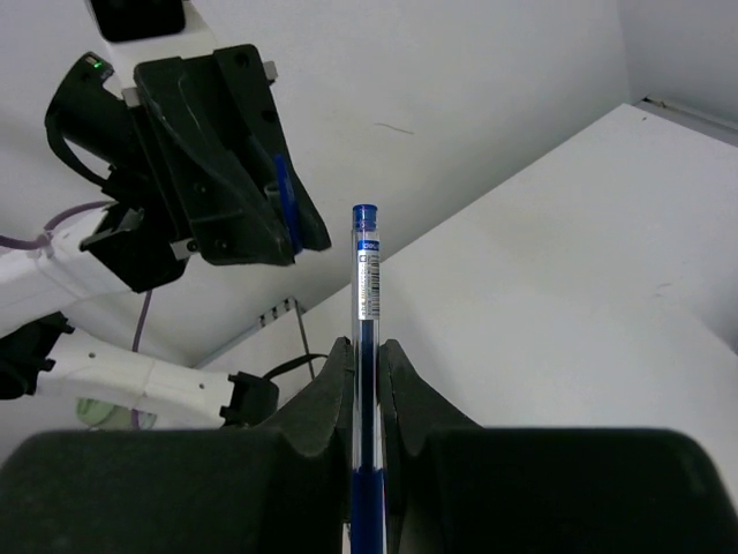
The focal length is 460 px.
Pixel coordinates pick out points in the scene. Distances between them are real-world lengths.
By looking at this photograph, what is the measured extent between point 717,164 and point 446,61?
0.430 metres

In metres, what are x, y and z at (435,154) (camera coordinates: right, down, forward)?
(0.108, -0.240, 0.847)

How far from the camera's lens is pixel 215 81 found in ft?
0.751

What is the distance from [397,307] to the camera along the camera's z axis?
747 millimetres

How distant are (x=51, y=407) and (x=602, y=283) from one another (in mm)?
1070

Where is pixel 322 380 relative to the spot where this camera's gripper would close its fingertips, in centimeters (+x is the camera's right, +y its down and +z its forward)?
(-1.0, 0.1, -4.4)

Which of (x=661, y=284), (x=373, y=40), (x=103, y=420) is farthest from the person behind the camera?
(x=103, y=420)

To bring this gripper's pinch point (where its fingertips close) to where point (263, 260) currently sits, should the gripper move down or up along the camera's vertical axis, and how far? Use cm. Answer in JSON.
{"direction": "up", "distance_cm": 3.1}

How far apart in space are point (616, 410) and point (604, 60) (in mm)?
669

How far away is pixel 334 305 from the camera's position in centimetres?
83.4

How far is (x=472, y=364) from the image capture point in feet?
2.000

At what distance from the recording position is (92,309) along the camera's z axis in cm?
83.8

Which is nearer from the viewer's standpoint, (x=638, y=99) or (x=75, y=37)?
(x=75, y=37)

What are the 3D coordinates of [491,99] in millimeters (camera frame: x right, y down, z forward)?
(206, -330, 816)

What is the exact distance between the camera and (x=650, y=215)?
2.016 feet

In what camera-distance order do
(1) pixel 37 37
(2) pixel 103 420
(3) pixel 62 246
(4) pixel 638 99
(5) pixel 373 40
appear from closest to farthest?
(3) pixel 62 246 < (1) pixel 37 37 < (5) pixel 373 40 < (2) pixel 103 420 < (4) pixel 638 99

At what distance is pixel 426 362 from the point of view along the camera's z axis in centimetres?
64.9

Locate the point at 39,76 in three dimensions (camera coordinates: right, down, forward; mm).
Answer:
(-457, -279, 608)

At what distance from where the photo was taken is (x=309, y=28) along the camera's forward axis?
26.32 inches

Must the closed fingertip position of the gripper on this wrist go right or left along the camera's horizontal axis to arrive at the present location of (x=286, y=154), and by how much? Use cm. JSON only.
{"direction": "left", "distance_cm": 4.0}

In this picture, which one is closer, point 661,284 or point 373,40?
point 661,284

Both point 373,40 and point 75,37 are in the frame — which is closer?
point 75,37

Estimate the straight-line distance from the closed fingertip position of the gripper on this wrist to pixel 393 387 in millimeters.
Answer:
48

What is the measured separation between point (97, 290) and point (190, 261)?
19.14 inches

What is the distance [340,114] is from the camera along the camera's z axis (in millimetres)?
757

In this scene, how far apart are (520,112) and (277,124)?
2.424 ft

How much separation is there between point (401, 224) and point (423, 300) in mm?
240
